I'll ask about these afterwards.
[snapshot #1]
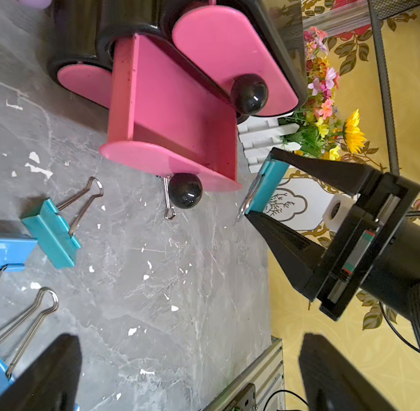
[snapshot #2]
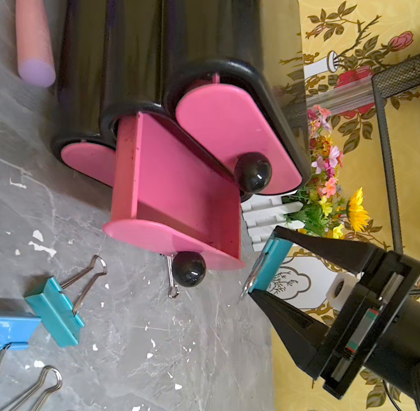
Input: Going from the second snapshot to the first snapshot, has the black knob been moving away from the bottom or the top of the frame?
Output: the bottom
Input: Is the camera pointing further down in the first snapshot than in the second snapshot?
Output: yes
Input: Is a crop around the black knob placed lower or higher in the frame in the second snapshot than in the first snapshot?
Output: lower
